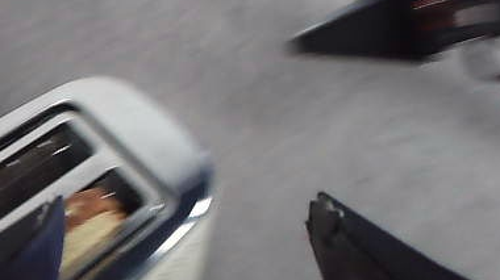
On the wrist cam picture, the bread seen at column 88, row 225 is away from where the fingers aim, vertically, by 13cm down.
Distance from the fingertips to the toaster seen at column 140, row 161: 28cm.
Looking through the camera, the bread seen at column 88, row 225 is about 37cm away.
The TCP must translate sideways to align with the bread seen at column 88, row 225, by 6cm left.
